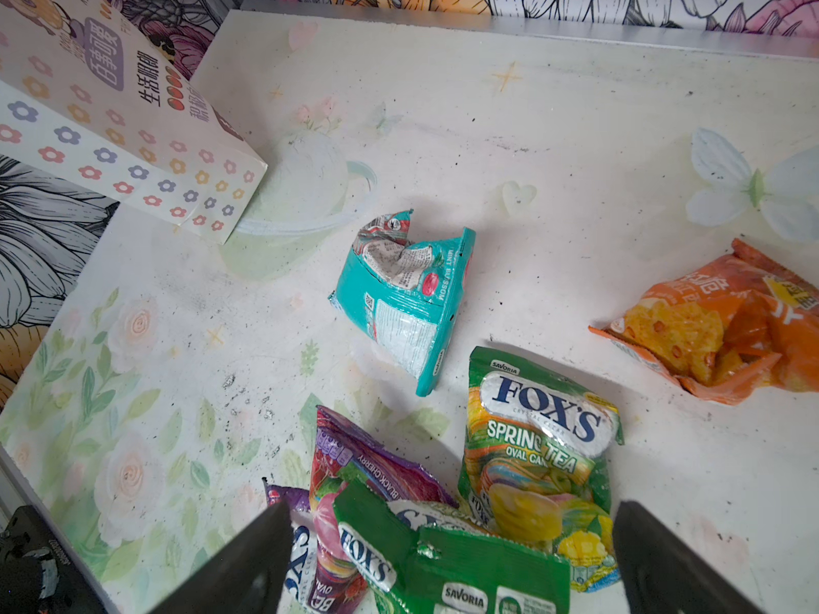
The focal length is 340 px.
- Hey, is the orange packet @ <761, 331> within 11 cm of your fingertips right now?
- no
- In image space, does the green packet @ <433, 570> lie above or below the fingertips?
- below
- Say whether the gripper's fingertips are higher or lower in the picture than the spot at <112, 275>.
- lower
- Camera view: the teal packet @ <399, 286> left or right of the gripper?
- left
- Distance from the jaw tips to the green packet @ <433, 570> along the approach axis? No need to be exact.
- 4 cm
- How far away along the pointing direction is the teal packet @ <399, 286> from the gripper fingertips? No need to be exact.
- 19 cm
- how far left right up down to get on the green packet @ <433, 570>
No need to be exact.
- left 1 cm, down 9 cm
